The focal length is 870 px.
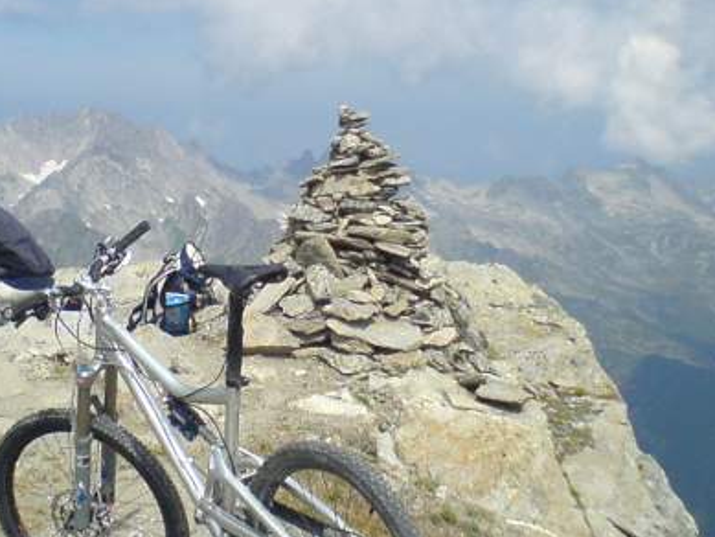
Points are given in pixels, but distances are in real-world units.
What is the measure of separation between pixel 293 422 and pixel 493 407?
5.31 metres

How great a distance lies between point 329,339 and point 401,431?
4393 mm

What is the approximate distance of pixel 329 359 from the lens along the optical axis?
19281mm

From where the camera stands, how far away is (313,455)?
21.0 ft

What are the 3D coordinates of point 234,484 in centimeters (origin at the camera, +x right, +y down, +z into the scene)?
(-97, 168, 685)

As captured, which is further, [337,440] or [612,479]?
[612,479]

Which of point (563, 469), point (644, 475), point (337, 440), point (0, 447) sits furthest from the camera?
point (644, 475)

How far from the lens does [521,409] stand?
1903 cm

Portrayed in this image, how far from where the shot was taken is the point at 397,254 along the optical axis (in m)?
22.3

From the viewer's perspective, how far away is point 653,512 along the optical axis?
749 inches

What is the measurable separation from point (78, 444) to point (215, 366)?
1049 centimetres

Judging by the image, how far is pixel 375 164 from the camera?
81.9ft

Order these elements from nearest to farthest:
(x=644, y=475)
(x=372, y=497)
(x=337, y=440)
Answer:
(x=372, y=497) < (x=337, y=440) < (x=644, y=475)

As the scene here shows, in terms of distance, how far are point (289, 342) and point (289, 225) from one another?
5.87 meters

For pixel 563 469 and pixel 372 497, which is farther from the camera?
pixel 563 469

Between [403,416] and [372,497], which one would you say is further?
[403,416]

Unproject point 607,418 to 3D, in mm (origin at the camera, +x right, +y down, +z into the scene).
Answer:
(5947, 3579, 21840)

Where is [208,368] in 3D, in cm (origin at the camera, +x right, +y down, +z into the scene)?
(-312, 209, 1813)

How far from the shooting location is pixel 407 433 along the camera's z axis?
15.8 meters

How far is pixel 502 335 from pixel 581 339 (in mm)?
2603

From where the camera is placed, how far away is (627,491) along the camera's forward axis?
62.0 ft

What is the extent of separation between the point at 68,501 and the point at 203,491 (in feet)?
6.66

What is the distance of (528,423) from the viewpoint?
17.4 meters
